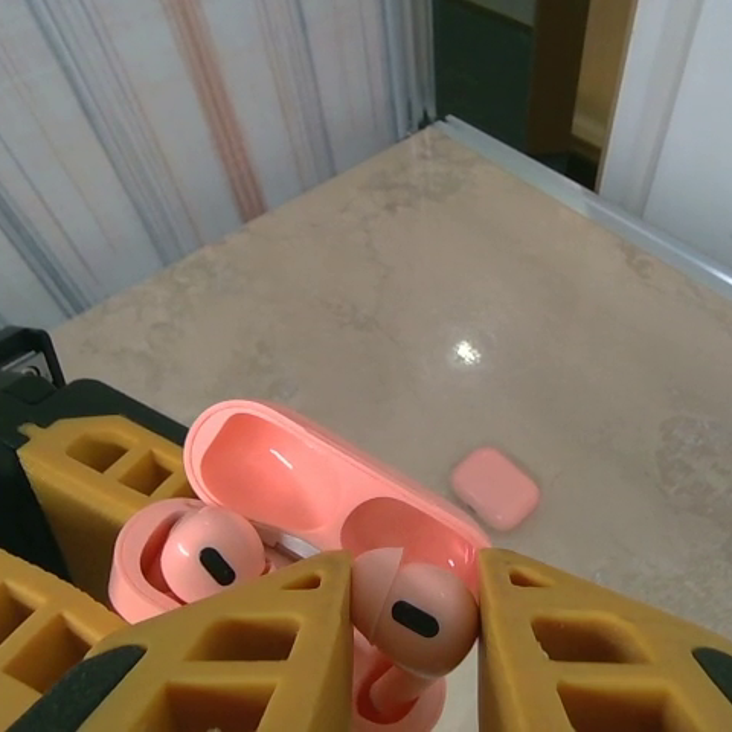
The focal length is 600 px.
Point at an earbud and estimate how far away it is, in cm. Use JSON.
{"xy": [415, 610], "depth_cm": 8.4}
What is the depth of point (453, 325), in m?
0.541
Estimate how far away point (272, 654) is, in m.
0.074
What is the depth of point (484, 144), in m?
0.714
